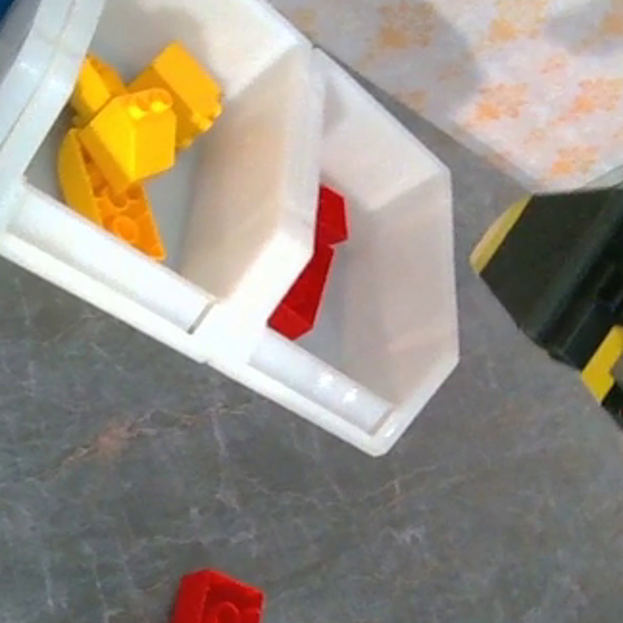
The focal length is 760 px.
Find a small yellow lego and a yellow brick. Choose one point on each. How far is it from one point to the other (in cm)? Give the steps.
Small yellow lego: at (174, 72), depth ≈ 38.4 cm
Yellow brick: at (102, 83), depth ≈ 33.2 cm
Offset across the image ≈ 3.6 cm
Depth offset = 38.4 - 33.2 = 5.2 cm
Distance = √(offset across the image² + depth offset²) = √(3.6² + 5.2²) = 6.3 cm
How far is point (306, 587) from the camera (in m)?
0.375
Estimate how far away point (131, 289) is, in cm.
31.2
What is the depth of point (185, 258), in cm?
38.5
